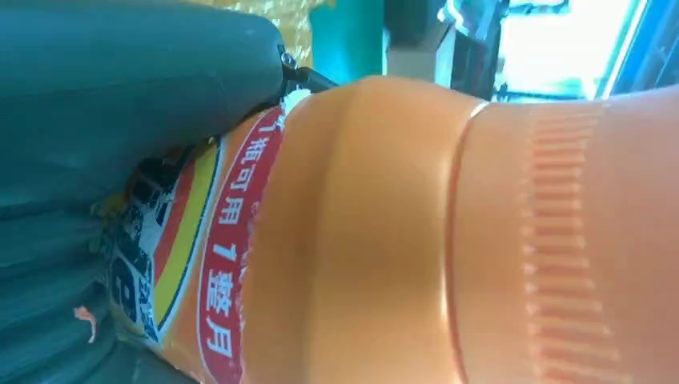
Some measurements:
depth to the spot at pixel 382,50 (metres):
0.771
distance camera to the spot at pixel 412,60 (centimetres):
81.3
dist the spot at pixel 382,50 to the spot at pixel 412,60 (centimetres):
8.8
